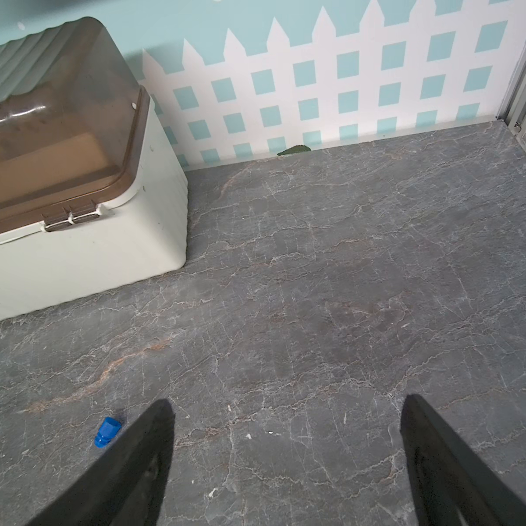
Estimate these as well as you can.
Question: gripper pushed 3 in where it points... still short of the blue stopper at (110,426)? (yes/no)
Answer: yes

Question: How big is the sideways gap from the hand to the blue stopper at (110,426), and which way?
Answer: 16.8 cm left

